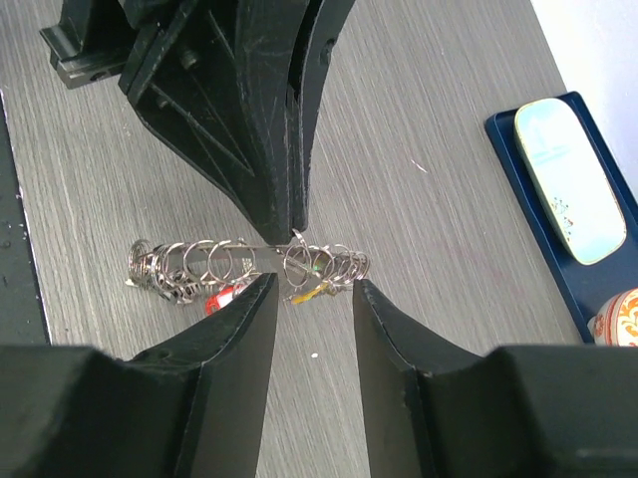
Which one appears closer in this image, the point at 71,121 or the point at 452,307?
the point at 71,121

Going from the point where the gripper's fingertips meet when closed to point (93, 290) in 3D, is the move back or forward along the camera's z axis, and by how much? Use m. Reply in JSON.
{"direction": "forward", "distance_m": 0.142}

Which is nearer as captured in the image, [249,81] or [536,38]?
[249,81]

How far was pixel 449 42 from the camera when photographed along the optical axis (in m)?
0.509

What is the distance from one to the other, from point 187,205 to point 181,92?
21.3cm

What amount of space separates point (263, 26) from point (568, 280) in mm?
517

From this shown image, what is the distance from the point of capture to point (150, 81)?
126 millimetres

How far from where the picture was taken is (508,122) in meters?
0.499

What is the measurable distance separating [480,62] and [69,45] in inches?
20.92

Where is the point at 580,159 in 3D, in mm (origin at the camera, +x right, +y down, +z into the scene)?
(352, -107, 523)

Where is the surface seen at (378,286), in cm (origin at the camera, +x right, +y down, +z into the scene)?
(5.7, 4.7, 38.4)

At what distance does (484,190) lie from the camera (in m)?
0.470

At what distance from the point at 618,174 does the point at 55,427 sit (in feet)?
2.314

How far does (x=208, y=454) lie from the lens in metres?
0.069

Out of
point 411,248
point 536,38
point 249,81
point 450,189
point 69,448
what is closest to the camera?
point 69,448

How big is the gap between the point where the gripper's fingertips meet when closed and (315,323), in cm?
21.0

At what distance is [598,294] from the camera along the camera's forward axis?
496 millimetres

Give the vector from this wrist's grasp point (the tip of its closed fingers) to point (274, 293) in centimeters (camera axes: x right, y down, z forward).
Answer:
(-1.4, 0.2, -0.9)

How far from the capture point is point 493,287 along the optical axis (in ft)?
1.444

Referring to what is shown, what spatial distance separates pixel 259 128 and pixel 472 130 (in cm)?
43.2

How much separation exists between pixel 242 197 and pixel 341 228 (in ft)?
0.750

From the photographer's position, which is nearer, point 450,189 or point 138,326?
point 138,326

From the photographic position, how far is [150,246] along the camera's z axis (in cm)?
31.1

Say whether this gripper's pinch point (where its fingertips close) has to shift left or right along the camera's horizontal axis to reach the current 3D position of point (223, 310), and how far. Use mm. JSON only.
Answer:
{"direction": "left", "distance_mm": 23}

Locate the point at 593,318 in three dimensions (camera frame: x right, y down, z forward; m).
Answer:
(0.336, 0.098, 0.475)

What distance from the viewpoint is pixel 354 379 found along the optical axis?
0.353 m

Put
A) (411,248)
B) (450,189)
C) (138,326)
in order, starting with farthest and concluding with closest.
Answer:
(450,189) > (411,248) > (138,326)
